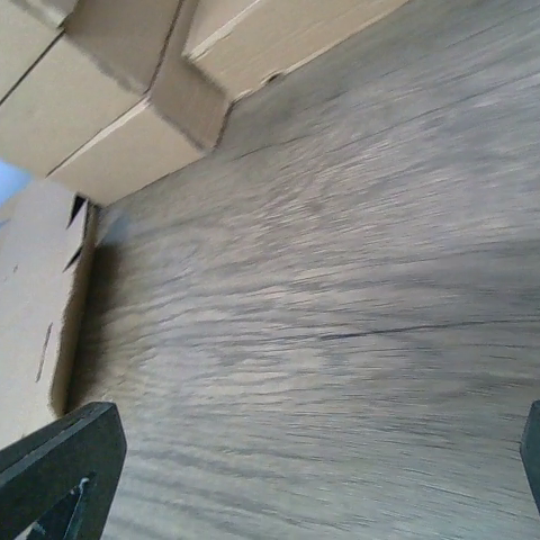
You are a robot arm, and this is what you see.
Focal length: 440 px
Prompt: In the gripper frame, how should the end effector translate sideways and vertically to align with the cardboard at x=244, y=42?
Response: left: 5.5 centimeters, then up: 8.7 centimeters

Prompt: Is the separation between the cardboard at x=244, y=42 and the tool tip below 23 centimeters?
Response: no

